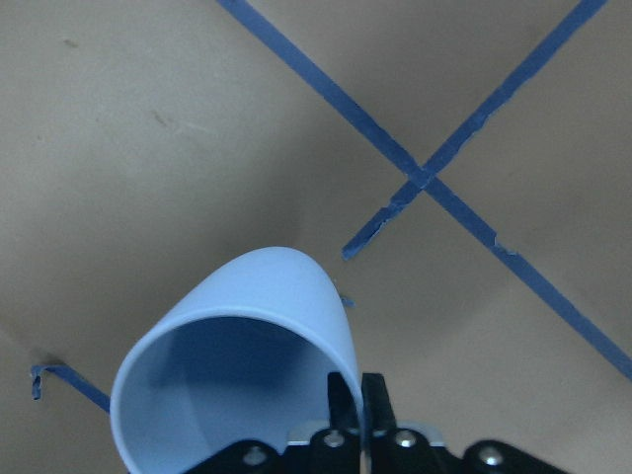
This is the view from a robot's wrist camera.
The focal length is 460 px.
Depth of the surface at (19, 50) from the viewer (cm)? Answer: about 24.5 centimeters
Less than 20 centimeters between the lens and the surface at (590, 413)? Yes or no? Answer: no
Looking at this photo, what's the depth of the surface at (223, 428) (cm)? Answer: about 18.1 centimeters
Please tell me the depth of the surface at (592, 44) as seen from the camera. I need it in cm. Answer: about 23.5 centimeters
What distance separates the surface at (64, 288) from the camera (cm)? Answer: about 27.6 centimeters
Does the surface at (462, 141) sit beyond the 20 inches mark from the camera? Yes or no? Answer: no
